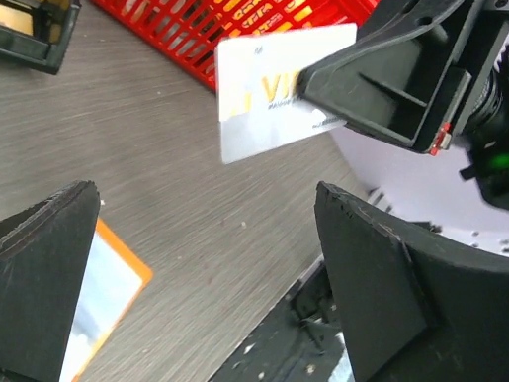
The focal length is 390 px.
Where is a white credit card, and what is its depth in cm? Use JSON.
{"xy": [263, 115], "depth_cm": 17.4}
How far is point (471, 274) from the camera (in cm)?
6.2
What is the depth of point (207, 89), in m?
0.551
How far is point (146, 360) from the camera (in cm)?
32.3
